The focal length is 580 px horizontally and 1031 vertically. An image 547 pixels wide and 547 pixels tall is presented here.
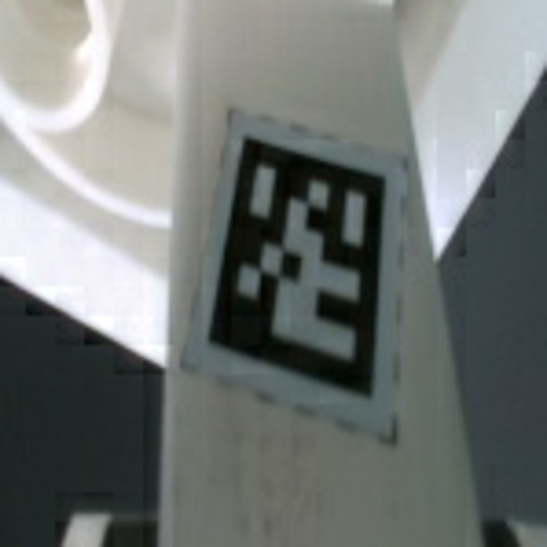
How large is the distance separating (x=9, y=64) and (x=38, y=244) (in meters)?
0.03

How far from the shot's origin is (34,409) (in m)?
0.23

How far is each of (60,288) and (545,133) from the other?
13.8 cm

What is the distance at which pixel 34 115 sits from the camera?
0.14 metres

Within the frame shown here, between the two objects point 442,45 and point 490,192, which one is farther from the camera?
point 490,192

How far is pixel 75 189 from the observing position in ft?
0.47

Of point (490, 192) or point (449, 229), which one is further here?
point (490, 192)

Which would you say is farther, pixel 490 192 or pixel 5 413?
pixel 5 413

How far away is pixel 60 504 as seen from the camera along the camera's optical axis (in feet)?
0.85

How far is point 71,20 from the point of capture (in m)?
0.15

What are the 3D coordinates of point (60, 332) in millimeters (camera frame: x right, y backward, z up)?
(-78, -212, -12)

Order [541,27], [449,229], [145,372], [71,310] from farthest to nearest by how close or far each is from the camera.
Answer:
1. [145,372]
2. [71,310]
3. [449,229]
4. [541,27]

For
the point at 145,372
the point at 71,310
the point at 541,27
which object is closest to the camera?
the point at 541,27

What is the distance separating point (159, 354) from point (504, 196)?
0.348 ft

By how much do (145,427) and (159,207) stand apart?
97 millimetres

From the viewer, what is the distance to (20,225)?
0.489 feet

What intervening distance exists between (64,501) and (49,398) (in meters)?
0.04

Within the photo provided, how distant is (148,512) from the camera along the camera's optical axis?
0.26 m

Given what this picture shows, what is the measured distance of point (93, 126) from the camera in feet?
0.50

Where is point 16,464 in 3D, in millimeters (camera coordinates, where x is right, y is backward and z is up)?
(-109, -248, -46)

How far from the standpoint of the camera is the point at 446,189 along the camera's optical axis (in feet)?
0.44

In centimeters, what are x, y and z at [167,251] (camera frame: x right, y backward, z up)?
(-2.9, -15.6, 0.3)

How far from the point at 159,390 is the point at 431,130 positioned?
0.13 meters
